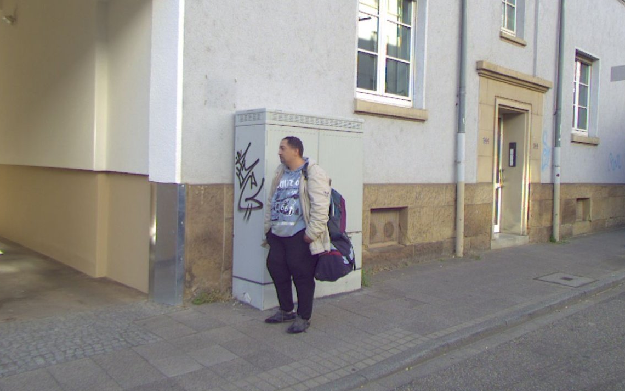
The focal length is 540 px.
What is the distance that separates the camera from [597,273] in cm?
752

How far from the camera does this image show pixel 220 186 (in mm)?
5377

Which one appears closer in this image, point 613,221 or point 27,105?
point 27,105

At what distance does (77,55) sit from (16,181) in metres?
3.15

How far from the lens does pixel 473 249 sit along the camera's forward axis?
28.6 feet

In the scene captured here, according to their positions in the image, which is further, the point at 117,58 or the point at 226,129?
the point at 117,58

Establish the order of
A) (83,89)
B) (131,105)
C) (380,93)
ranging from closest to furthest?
(131,105) → (83,89) → (380,93)

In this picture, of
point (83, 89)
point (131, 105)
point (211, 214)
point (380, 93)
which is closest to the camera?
point (211, 214)

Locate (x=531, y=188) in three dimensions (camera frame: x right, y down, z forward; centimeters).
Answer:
(407, -14, 1011)

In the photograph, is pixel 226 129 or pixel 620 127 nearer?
pixel 226 129

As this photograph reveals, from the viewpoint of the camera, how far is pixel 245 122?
5355 mm

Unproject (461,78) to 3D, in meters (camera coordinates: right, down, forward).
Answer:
(2.28, -1.72, 8.27)

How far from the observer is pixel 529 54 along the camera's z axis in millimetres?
9968

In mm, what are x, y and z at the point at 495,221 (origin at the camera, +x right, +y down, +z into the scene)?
(3447, 463, 10273)

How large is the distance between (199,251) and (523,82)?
7016 millimetres

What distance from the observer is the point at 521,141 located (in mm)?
10035

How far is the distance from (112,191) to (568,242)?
26.4 ft

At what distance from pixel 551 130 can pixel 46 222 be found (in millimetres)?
9096

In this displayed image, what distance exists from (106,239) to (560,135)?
8.60 metres

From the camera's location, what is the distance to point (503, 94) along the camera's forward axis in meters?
9.22

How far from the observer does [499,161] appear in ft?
34.0

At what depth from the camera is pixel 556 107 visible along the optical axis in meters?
10.7

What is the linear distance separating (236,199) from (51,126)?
131 inches
